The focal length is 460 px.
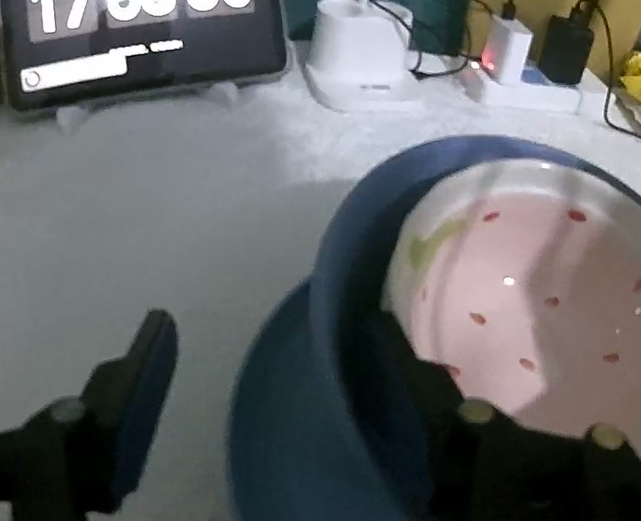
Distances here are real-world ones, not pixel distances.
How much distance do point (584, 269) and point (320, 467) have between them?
0.13 meters

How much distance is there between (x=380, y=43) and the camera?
36.9 cm

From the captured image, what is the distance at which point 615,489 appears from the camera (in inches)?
2.35

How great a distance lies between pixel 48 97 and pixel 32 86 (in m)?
0.02

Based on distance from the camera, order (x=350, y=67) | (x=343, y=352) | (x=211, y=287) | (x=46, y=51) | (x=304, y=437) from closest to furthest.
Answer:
(x=343, y=352)
(x=304, y=437)
(x=211, y=287)
(x=46, y=51)
(x=350, y=67)

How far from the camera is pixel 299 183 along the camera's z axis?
0.996 feet

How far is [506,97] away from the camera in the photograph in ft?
1.32

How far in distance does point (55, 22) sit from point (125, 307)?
24.2cm

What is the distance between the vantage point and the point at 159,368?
0.10m

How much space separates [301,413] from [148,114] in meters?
0.27

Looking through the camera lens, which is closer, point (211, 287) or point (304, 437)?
point (304, 437)

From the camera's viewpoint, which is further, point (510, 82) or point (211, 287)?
point (510, 82)

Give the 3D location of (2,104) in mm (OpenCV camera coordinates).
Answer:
(-284, -135, 325)

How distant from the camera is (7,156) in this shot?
28.5 centimetres

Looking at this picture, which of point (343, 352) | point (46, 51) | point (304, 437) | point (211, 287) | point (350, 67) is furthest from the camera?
point (350, 67)

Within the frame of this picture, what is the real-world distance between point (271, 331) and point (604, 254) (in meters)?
0.14

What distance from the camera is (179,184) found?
0.29 metres

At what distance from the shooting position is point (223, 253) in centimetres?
25.6

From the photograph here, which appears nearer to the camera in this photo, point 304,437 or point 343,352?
point 343,352

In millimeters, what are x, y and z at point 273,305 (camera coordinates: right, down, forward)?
(-24, 23, 239)

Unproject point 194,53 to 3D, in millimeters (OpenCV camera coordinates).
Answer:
(-100, -167, 338)

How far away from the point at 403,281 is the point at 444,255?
35 millimetres

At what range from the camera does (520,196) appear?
0.548ft
